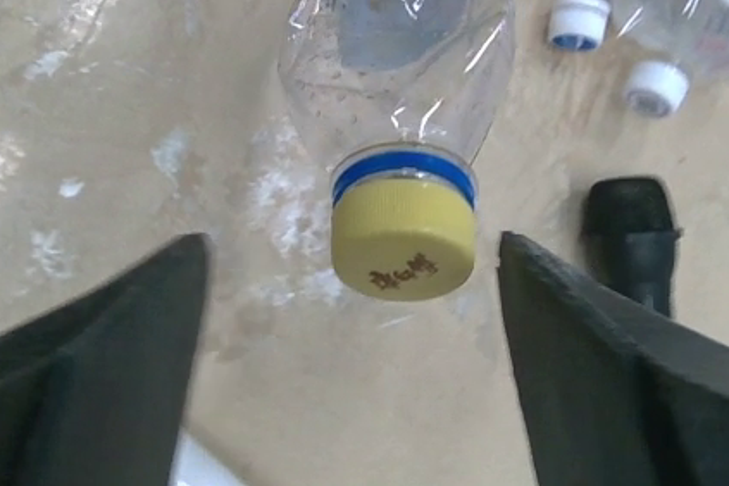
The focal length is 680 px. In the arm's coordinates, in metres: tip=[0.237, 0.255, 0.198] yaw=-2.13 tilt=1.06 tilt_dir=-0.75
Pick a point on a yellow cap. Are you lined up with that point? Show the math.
Yellow cap: at (402, 231)
Where the gripper would land if it went straight down: (350, 250)
Error right in the image ≈ 0.001 m
Error up in the image ≈ 0.003 m
Image right, in the arm's axes = (cos(yaw), sin(yaw)) = (cos(-2.13), sin(-2.13)) = (-0.531, -0.848)
Image up, in the arm's axes = (-sin(yaw), cos(yaw)) = (0.848, -0.531)
Move = error right × image right + error up × image up = 0.001 × (-0.531, -0.848) + 0.003 × (0.848, -0.531) = (0.002, -0.002) m
New position = tip + move = (0.237, 0.255) + (0.002, -0.002) = (0.239, 0.253) m
Length of the move = √(0.002² + (-0.002)²) = 0.003 m
Lined up (within 0.02 m)? 0.003 < 0.02, so yes
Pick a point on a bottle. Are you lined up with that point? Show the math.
Bottle: at (395, 68)
Where the gripper would land if it went straight down: (350, 250)
Error right in the image ≈ 0.006 m
Error up in the image ≈ 0.039 m
Image right, in the arm's axes = (cos(yaw), sin(yaw)) = (cos(-2.13), sin(-2.13)) = (-0.531, -0.848)
Image up, in the arm's axes = (-sin(yaw), cos(yaw)) = (0.848, -0.531)
Move = error right × image right + error up × image up = 0.006 × (-0.531, -0.848) + 0.039 × (0.848, -0.531) = (0.030, -0.026) m
New position = tip + move = (0.237, 0.255) + (0.030, -0.026) = (0.267, 0.229) m
Length of the move = √(0.030² + (-0.026)²) = 0.040 m
Lined up (within 0.02 m)? 0.040 ≥ 0.02, so no
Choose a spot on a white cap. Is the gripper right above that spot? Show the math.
White cap: at (659, 85)
Where the gripper would land if it went straight down: (350, 250)
Error right in the image ≈ 0.212 m
Error up in the image ≈ 0.094 m
Image right, in the arm's axes = (cos(yaw), sin(yaw)) = (cos(-2.13), sin(-2.13)) = (-0.531, -0.848)
Image up, in the arm's axes = (-sin(yaw), cos(yaw)) = (0.848, -0.531)
Move = error right × image right + error up × image up = 0.212 × (-0.531, -0.848) + 0.094 × (0.848, -0.531) = (-0.033, -0.230) m
New position = tip + move = (0.237, 0.255) + (-0.033, -0.230) = (0.204, 0.025) m
Length of the move = √((-0.033)² + (-0.230)²) = 0.232 m
Lined up (within 0.02 m)? 0.232 ≥ 0.02, so no
